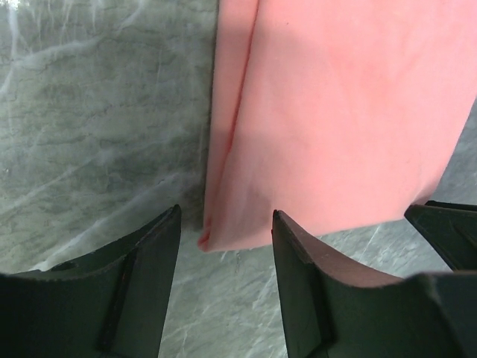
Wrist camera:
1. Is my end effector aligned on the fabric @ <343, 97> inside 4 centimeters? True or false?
False.
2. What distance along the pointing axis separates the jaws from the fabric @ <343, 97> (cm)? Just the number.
6.4
